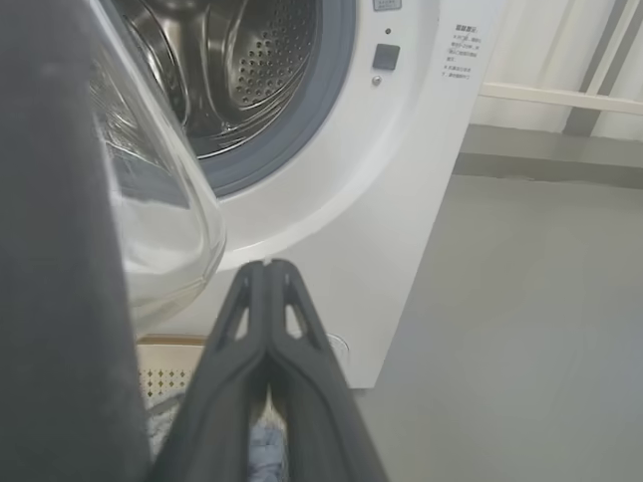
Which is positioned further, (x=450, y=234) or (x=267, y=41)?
(x=450, y=234)

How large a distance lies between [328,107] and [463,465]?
0.47 meters

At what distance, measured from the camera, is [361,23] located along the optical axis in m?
0.41

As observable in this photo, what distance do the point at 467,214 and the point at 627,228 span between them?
1.402ft

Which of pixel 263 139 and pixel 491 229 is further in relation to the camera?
pixel 491 229

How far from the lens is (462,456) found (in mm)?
653

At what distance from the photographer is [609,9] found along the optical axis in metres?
1.36

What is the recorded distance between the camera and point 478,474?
0.64 metres

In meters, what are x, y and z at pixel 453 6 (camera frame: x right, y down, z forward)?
(0.109, -0.193, 0.397)

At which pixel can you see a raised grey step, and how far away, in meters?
(640,173), 1.485 meters

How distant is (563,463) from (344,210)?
457mm

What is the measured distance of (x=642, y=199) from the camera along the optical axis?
4.758ft

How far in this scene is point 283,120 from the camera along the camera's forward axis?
44.9cm

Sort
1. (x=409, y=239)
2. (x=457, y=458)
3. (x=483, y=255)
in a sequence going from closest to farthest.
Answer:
(x=409, y=239)
(x=457, y=458)
(x=483, y=255)

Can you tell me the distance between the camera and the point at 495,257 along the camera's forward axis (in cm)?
105.8

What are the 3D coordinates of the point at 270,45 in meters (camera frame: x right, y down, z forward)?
(-0.071, -0.277, 0.670)

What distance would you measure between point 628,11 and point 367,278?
4.230ft

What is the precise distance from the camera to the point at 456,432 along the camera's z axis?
68.1cm
